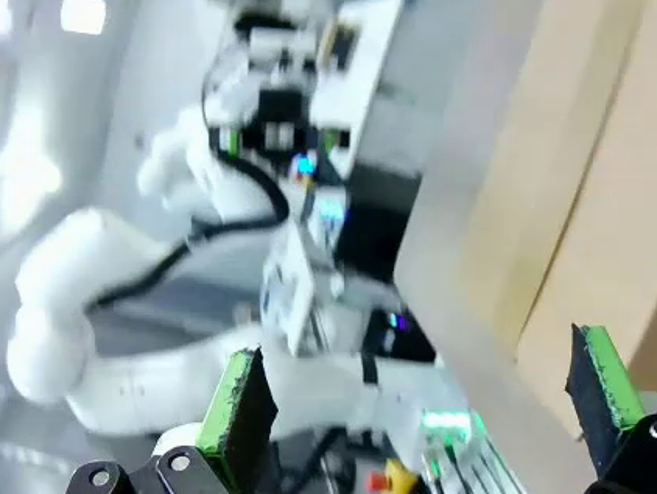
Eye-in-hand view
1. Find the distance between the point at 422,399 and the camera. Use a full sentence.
The point at 422,399 has a depth from the camera of 83 cm.
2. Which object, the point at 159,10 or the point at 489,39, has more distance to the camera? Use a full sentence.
Of the point at 159,10 and the point at 489,39, the one farther from the camera is the point at 159,10.
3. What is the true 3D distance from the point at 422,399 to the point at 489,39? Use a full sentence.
As the crow flies, the point at 422,399 to the point at 489,39 is 55 cm.
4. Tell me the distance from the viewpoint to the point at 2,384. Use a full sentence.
Relative to the camera, the point at 2,384 sits at a depth of 357 cm.
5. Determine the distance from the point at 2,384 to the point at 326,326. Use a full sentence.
A string stretched from the point at 2,384 to the point at 326,326 would measure 291 cm.
